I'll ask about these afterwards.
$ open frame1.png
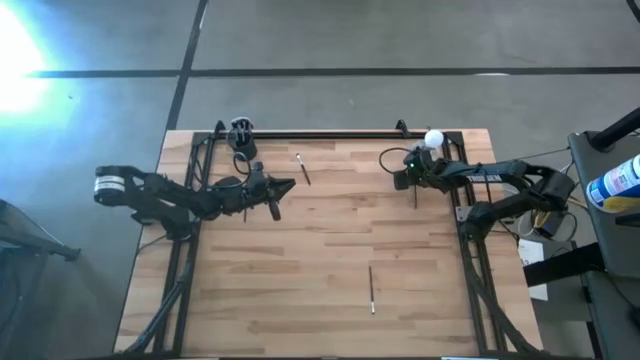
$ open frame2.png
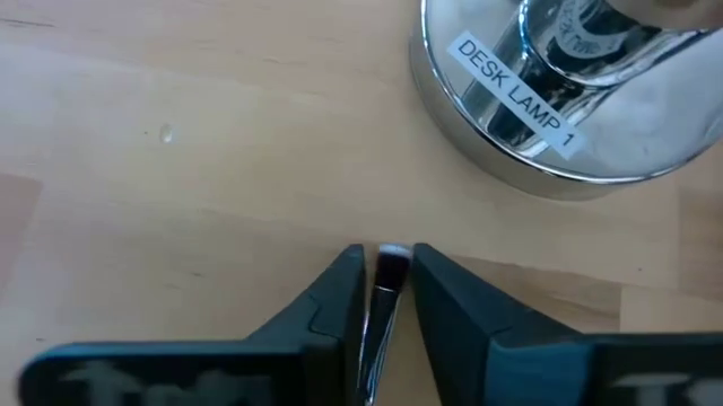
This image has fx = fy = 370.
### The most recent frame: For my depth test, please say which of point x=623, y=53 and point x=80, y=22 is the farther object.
point x=80, y=22

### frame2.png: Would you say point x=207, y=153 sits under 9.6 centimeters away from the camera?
no

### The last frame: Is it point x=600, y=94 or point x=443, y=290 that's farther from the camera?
point x=600, y=94

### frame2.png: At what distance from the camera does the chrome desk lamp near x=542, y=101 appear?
10.5 centimeters

